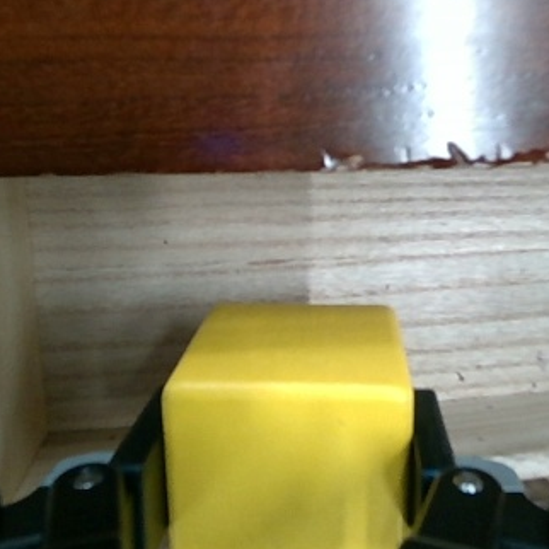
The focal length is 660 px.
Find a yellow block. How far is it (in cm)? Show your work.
Pixel: (288, 411)
Endpoints: (167, 448), (406, 448)
Apparent size = 406 - 167 = 239 px
True size ≈ 4.8 cm
Distance from the camera = focal length * true size / apparent size = 660 * 4.8 / 239 = 13.3 cm
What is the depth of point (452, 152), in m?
0.14
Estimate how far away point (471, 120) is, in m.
0.14
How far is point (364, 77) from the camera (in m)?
0.14
